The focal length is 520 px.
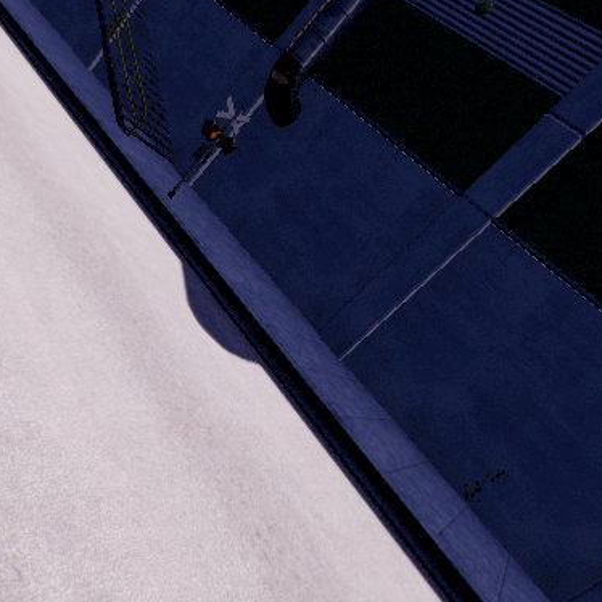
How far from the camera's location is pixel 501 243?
13.2 meters

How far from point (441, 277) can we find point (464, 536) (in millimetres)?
6217

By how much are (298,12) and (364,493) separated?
591 inches

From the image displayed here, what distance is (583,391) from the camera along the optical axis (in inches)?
468

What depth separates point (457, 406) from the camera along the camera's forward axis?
12734mm

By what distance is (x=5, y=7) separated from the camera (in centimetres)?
1642

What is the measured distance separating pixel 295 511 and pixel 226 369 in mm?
2523

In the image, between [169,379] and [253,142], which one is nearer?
[169,379]

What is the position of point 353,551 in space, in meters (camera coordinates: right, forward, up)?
(0.63, 6.31, -3.12)

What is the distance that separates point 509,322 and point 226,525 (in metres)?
9.90

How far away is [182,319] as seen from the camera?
7898 mm

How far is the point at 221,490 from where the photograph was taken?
5007mm

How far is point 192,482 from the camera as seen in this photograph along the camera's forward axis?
471 cm

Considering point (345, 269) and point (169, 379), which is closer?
point (169, 379)

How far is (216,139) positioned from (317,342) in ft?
18.5

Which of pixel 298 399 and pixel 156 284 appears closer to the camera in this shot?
pixel 156 284

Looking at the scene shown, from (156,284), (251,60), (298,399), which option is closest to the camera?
(156,284)

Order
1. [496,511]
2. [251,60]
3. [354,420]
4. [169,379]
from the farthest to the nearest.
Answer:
[251,60] → [496,511] → [354,420] → [169,379]

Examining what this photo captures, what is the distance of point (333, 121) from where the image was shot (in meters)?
15.8

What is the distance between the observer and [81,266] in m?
6.48

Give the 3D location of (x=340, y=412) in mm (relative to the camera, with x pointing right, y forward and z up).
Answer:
(701, 9802, -2141)

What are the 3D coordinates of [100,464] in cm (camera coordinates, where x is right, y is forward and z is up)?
(-162, 388, -132)

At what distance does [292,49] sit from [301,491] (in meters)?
12.6
